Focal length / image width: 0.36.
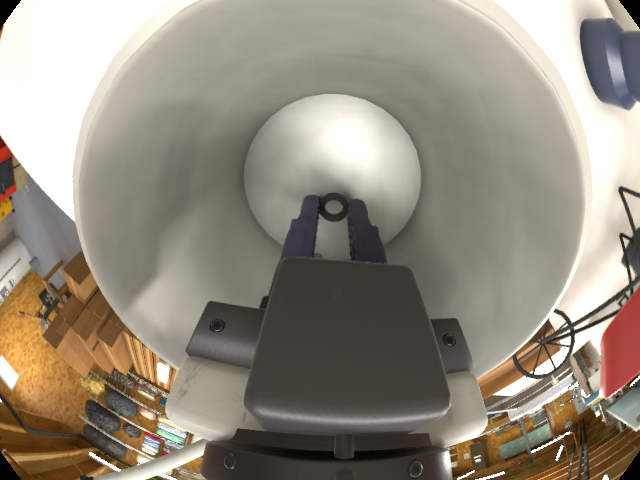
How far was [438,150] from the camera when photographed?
0.381 ft

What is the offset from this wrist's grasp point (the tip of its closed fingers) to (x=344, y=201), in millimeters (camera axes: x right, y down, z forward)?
(7, -3, -8)

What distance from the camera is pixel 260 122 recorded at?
140 millimetres

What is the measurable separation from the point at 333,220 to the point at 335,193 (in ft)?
0.068

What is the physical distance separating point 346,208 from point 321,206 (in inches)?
0.70

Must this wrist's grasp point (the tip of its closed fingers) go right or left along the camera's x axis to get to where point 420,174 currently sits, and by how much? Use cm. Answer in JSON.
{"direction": "right", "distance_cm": 6.9}

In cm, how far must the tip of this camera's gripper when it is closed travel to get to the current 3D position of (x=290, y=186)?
4.0

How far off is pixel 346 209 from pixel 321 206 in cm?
1.8

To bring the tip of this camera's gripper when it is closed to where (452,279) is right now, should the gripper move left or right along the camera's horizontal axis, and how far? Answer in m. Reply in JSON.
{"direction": "right", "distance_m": 0.071}

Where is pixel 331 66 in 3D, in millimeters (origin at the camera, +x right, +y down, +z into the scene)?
(4, -64, 69)

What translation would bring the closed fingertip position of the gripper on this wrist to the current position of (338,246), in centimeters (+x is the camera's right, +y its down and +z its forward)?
(0.7, 3.0, 4.1)

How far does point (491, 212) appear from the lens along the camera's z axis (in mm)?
87

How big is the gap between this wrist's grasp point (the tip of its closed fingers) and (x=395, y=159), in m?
0.060

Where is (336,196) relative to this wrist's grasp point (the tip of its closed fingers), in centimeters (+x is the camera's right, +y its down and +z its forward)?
(0.1, -0.6, -1.0)

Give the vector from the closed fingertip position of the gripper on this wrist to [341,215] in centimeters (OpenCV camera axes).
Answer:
(0.5, 0.6, -0.2)

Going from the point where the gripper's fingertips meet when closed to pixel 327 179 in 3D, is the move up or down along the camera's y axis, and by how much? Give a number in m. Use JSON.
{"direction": "up", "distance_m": 0.023}

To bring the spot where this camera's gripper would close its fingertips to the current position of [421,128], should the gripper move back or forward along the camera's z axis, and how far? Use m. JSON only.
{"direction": "back", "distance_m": 0.051}

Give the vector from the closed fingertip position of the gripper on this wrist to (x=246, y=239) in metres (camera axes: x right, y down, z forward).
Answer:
(-0.068, 0.023, 0.009)

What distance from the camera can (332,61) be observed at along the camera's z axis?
62 millimetres

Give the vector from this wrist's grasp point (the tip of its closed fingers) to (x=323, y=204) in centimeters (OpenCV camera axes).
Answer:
(-0.8, -0.1, -0.6)
